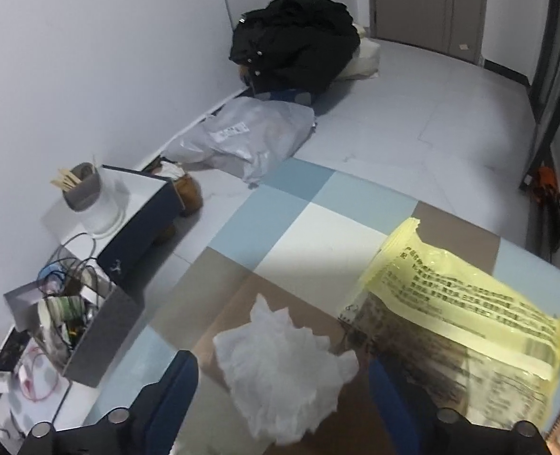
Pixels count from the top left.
Can you see a plastic bag? Answer yes or no.
Answer: yes
Tell me: the yellow snack wrapper at (463, 300) or the spot at (187, 83), which is nearer the camera? Reply in plain English.
Answer: The yellow snack wrapper at (463, 300) is in front.
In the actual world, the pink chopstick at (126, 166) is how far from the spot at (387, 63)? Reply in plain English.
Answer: I don't see any pink chopstick in this image.
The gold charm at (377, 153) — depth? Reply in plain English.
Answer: I don't see a gold charm.
